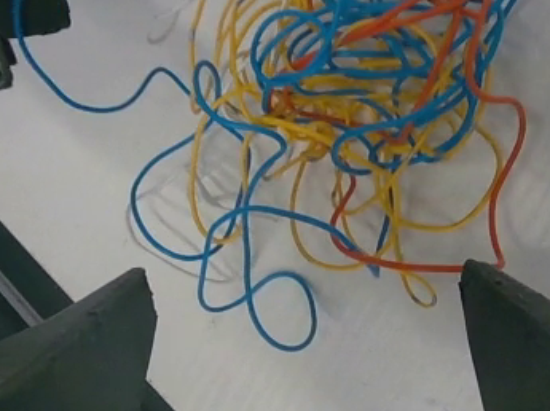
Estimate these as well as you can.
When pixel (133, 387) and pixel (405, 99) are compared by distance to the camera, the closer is pixel (133, 387).
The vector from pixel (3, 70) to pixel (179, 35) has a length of 5.1 in.
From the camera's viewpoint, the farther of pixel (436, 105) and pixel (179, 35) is pixel (179, 35).
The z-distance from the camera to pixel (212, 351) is 10.0 in.
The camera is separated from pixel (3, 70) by 5.6 in.
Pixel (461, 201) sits 7.9 in from the camera.
